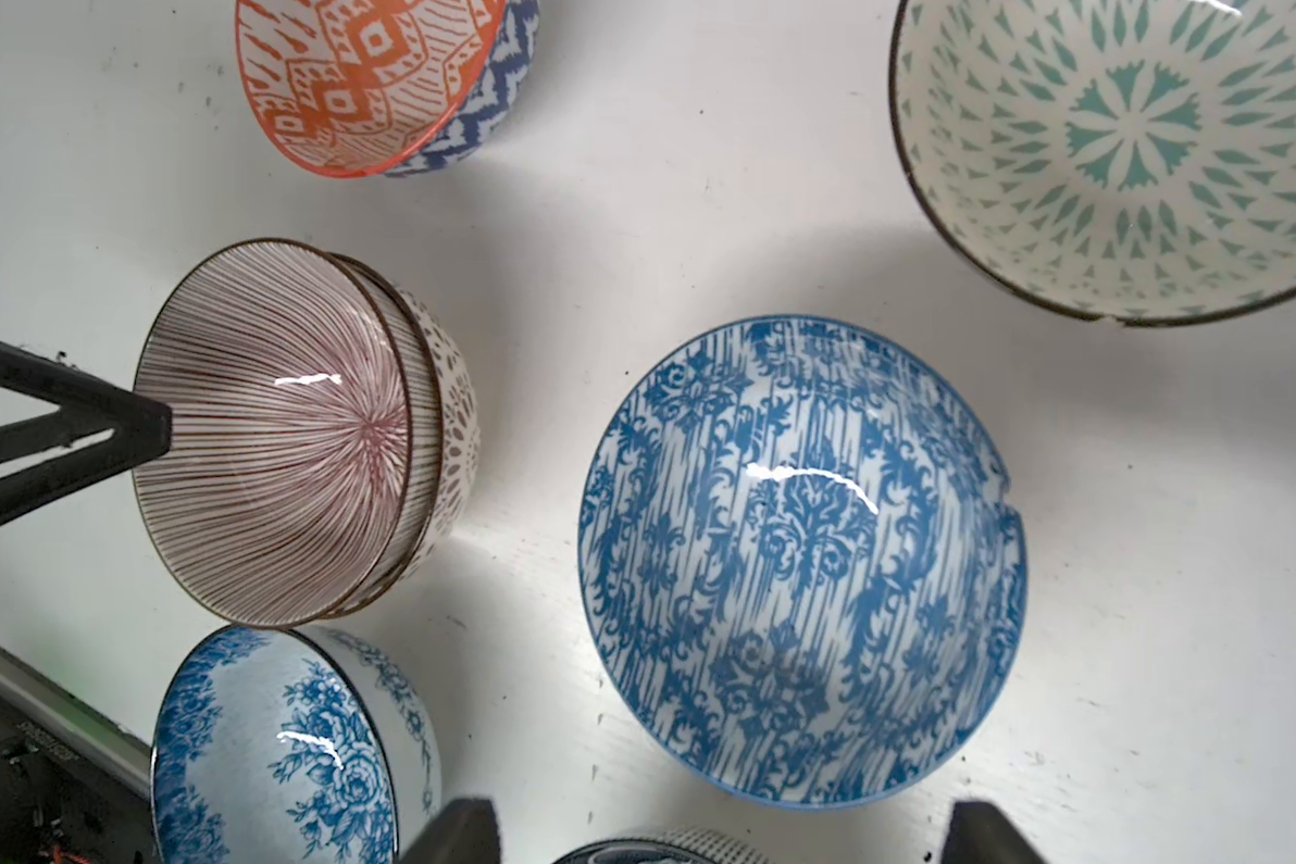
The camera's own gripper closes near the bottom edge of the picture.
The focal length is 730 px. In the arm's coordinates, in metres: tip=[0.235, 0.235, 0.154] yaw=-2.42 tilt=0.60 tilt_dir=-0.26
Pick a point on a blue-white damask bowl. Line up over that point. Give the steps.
Blue-white damask bowl: pixel (796, 554)
Going straight down, the gripper lands at: (862, 617)
Offset right in the picture ≈ -0.022 m
Offset up in the picture ≈ 0.016 m
Picture right, in the arm's axes = (cos(yaw), sin(yaw)) = (cos(-2.42), sin(-2.42)) = (-0.751, -0.661)
Picture up, in the arm's axes = (-sin(yaw), cos(yaw)) = (0.661, -0.751)
Move = offset right × picture right + offset up × picture up = -0.022 × (-0.751, -0.661) + 0.016 × (0.661, -0.751) = (0.027, 0.003) m
Goal = tip + move = (0.235, 0.235) + (0.027, 0.003) = (0.262, 0.238) m
Length of the move = √(0.027² + 0.003²) = 0.027 m
Lined up to begin with (within 0.02 m)? 0.027 ≥ 0.02, so no
